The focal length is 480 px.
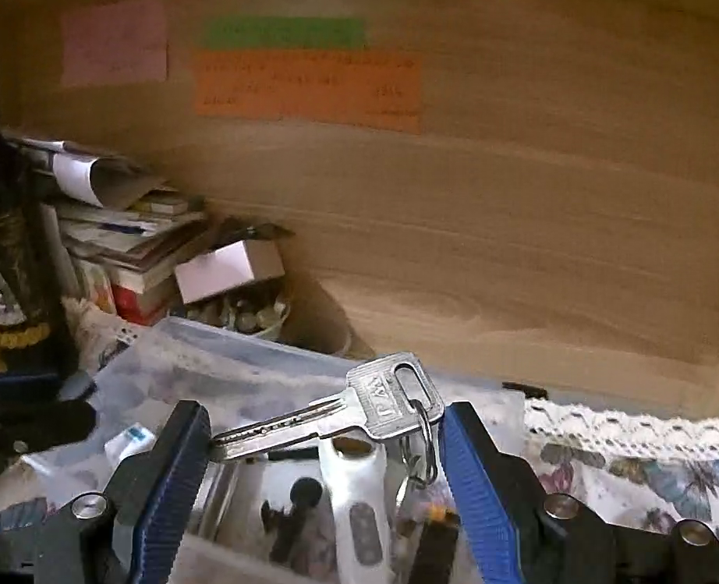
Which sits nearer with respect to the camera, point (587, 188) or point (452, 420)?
point (452, 420)

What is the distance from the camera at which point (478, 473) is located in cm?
9.2

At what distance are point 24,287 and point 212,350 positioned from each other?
6.52 inches

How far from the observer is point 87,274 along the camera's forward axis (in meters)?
0.37

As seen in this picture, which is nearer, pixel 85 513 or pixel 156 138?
pixel 85 513

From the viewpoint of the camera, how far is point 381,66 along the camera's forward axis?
0.35 meters

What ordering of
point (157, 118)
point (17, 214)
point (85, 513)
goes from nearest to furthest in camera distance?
point (85, 513) < point (17, 214) < point (157, 118)

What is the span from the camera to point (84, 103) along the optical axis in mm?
428

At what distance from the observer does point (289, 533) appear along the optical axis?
10.36 inches

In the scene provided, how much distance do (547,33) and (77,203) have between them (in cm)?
40.9

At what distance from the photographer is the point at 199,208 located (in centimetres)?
43.9

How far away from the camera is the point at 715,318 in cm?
35.3

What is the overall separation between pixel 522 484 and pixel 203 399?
1.056 ft

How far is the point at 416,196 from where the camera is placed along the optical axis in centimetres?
39.2

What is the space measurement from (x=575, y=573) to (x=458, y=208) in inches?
13.67

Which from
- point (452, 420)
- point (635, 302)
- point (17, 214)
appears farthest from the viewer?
point (635, 302)

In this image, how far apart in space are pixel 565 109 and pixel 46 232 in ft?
1.40

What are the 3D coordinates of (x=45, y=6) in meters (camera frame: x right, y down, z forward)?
(-0.323, -0.305, 0.361)

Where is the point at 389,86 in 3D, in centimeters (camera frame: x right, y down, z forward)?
(2.6, -16.1, 35.7)

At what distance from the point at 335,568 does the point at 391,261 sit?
10.22 inches

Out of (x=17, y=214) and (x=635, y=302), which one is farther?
(x=635, y=302)

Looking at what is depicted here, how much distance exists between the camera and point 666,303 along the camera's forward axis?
1.196ft

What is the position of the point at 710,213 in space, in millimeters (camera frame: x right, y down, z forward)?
(294, -65, 320)
